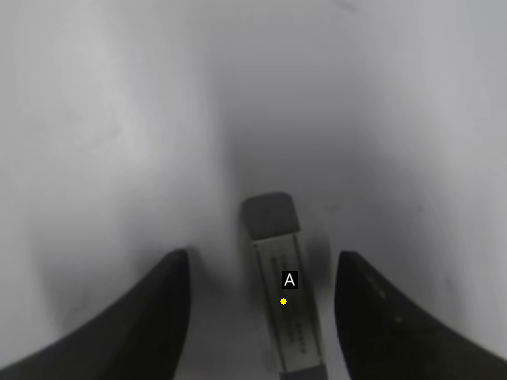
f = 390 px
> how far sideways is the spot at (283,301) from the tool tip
Probably 0.7 centimetres right.
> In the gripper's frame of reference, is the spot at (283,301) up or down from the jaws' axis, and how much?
A correction of 0.8 centimetres down.
